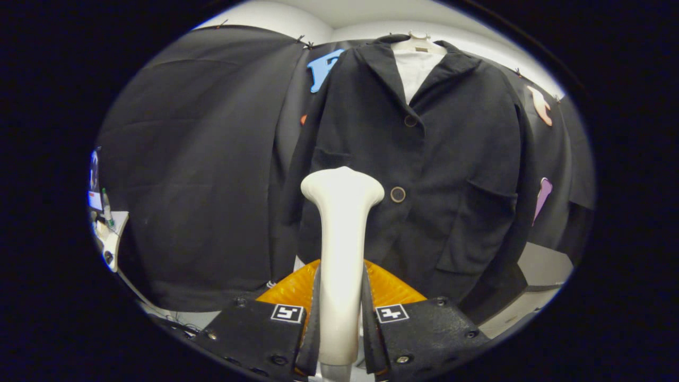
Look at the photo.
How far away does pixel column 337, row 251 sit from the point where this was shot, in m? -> 0.115m
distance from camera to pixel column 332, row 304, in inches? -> 3.4in
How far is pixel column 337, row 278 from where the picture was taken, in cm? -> 10.2cm
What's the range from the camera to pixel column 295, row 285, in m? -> 0.092m
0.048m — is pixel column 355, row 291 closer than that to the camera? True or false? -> False
